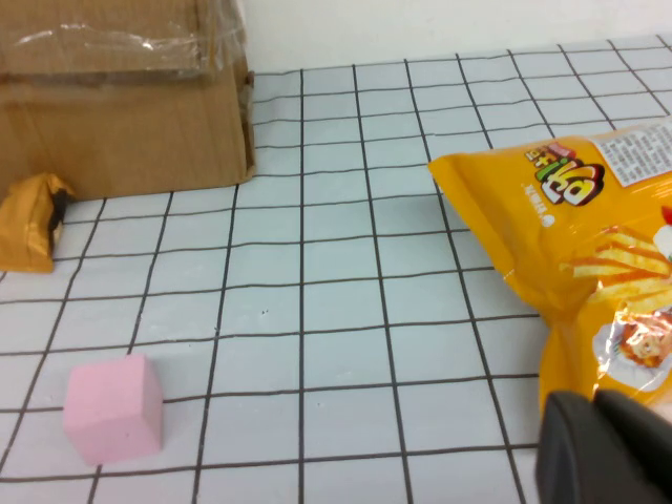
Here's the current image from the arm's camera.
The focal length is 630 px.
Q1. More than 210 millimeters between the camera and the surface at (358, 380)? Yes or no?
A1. Yes.

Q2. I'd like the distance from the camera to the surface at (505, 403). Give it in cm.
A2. ~32.6 centimeters.

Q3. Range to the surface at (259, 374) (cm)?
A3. ~34.5 centimeters.

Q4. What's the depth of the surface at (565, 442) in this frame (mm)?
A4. ~100 millimeters.

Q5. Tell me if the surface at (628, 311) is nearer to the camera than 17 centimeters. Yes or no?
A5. No.

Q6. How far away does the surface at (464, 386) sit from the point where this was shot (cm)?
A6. ~33.4 centimeters.

